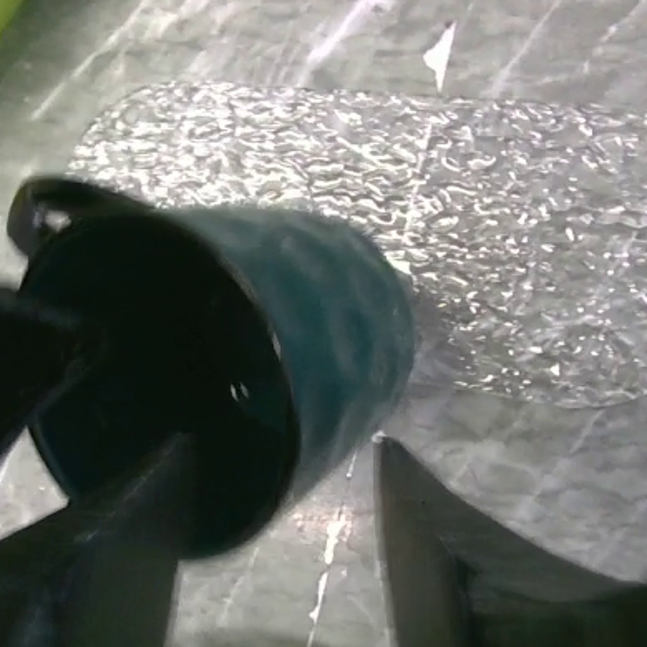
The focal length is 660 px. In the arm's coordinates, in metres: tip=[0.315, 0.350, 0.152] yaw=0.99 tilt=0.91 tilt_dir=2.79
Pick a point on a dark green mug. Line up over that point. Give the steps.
Dark green mug: at (244, 375)
Spot straight below the gripper: (282, 452)
Error right in the image ≈ -0.038 m
Error up in the image ≈ 0.017 m
Image right, in the arm's axes = (cos(yaw), sin(yaw)) = (cos(0.99), sin(0.99)) = (0.549, 0.836)
Image up, in the arm's axes = (-sin(yaw), cos(yaw)) = (-0.836, 0.549)
Move = error right * image right + error up * image up = -0.038 * (0.549, 0.836) + 0.017 * (-0.836, 0.549) = (-0.035, -0.022) m
New position = tip + move = (0.315, 0.350) + (-0.035, -0.022) = (0.280, 0.328) m
Distance to move = sqrt((-0.035)^2 + (-0.022)^2) = 0.041 m
Lined up already (within 0.02 m)? 0.041 >= 0.02, so no
